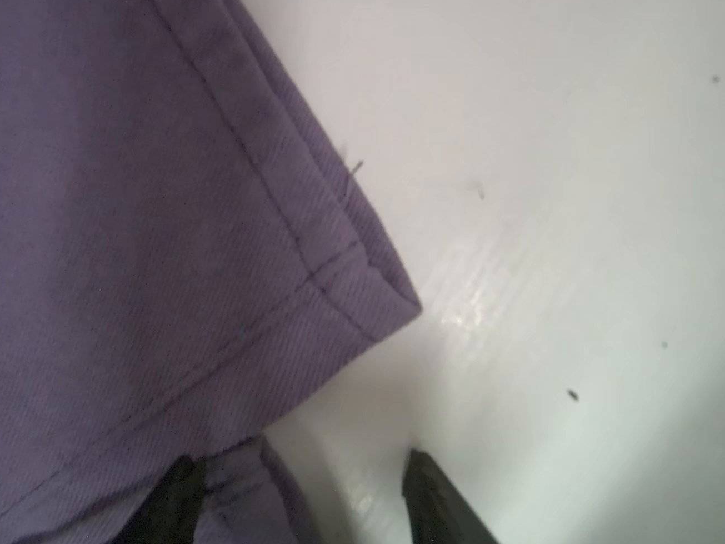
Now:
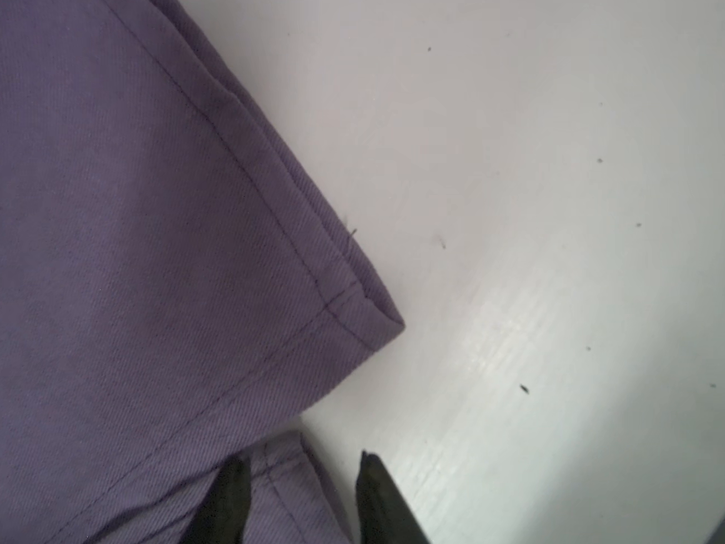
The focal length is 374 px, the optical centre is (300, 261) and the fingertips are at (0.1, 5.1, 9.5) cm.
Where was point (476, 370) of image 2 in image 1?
[512, 368]
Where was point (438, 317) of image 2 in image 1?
[468, 294]
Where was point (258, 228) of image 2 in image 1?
[213, 156]
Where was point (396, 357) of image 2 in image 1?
[402, 352]
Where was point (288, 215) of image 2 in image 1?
[258, 137]
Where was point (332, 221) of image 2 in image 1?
[324, 151]
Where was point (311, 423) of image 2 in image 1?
[279, 436]
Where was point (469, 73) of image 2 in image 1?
out of view
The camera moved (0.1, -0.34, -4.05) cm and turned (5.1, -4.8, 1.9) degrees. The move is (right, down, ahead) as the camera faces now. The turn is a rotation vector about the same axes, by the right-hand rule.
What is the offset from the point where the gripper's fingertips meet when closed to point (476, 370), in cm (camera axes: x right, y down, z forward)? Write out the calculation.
In image 1: (512, 368)
Lens distortion: small
With the camera's turn undone = (512, 368) rotated by (-5.1, 4.8, -1.9) degrees = (567, 404)
Disparity in x = 567 - 476 = 91 px
Pixels from centre = 567 - 300 = 267 px
Depth = (focal length × move right - pixels from centre × move ahead) / disparity = (374 × 0.1 - 267 × (-4.05)) / 91 = (37.4 - (-1081.35)) / 91 = 1118.75 / 91 = 12.3 cm
Right of the camera ≈ 5.8 cm
Down from the camera ≈ 3.3 cm
From the fingertips = (right, down, depth) - fingertips = (5.8, 3.3, 12.3) - (0.1, 5.1, 9.5) = (5.7, -1.8, 2.8) cm
Is that point where the fingertips would close? no
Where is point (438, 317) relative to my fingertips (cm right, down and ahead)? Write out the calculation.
In image 1: (468, 294)
Lens distortion: small
With the camera's turn undone = (468, 294) rotated by (-5.1, 4.8, -1.9) degrees = (511, 324)
Disparity in x = 511 - 438 = 73 px
Pixels from centre = 511 - 300 = 211 px
Depth = (focal length × move right - pixels from centre × move ahead) / disparity = (374 × 0.1 - 211 × (-4.05)) / 73 = (37.4 - (-854.55)) / 73 = 891.95 / 73 = 12.2 cm
Right of the camera = (x - centre x) × depth / focal length = (438 - 300) × 12.2 / 374 = 4.5 cm
Down from the camera = (y - centre y) × depth / focal length = (317 - 261) × 12.2 / 374 = 1.8 cm
From the fingertips = (right, down, depth) - fingertips = (4.5, 1.8, 12.2) - (0.1, 5.1, 9.5) = (4.4, -3.3, 2.7) cm
Is that point where the fingertips would close? no
